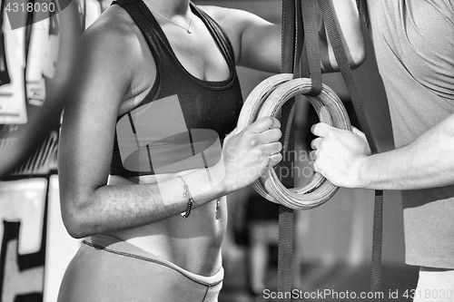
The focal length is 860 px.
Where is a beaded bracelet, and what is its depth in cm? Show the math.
Position in the image: (187, 197)
Edges: (182, 177), (188, 216)
Apparent size = √((188 - 182)² + (216 - 177)²) = 39 px
Actual size ≈ 7.0 cm
Depth = focal length · actual size / apparent size = 860 · 7.0 / 39 = 154.4 cm
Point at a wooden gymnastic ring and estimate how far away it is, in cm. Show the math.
Position in the image: (271, 106)
Edges: (286, 73), (301, 208)
Apparent size = √((301 - 286)² + (208 - 73)²) = 136 px
Actual size ≈ 24.2 cm
Depth = focal length · actual size / apparent size = 860 · 24.2 / 136 = 153.0 cm
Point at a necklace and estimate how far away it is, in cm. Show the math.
Position in the image: (163, 17)
Edges: (147, 5), (190, 25)
Apparent size = √((190 - 147)² + (25 - 5)²) = 47 px
Actual size ≈ 9.0 cm
Depth = focal length · actual size / apparent size = 860 · 9.0 / 47 = 164.7 cm
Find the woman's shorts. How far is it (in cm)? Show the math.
Position in the image: (131, 277)
Edges: (67, 269), (222, 286)
Apparent size = √((222 - 67)² + (286 - 269)²) = 156 px
Actual size ≈ 27.7 cm
Depth = focal length · actual size / apparent size = 860 · 27.7 / 156 = 152.7 cm
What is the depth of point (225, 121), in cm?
160.0
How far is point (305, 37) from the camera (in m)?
1.54
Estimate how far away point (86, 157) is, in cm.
144.2
